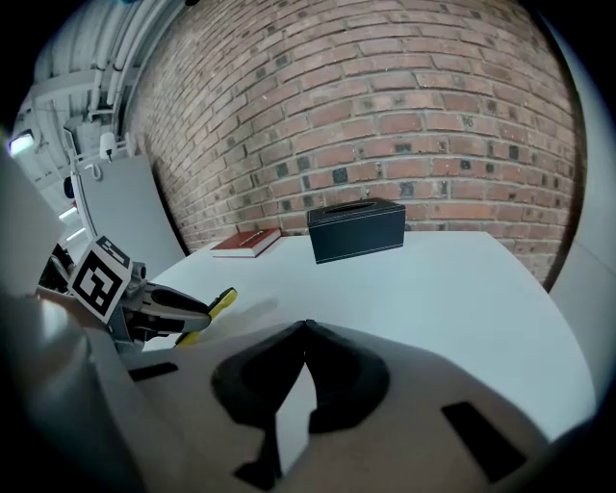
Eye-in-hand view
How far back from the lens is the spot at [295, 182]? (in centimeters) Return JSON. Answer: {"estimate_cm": 42.8}
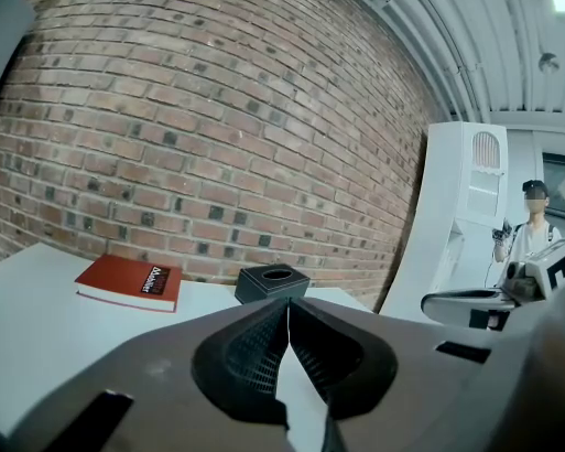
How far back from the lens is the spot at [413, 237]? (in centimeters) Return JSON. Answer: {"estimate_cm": 88.6}
